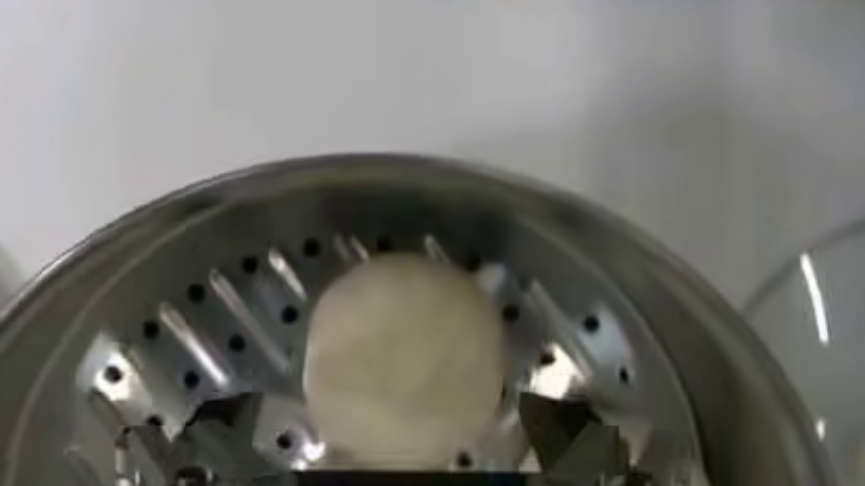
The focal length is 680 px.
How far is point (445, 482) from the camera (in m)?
0.16
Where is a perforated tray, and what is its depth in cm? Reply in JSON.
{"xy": [165, 349], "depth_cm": 26.1}
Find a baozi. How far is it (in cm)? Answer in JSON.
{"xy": [409, 349], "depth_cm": 22.4}
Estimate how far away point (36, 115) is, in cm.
39.9
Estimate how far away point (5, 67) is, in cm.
39.6
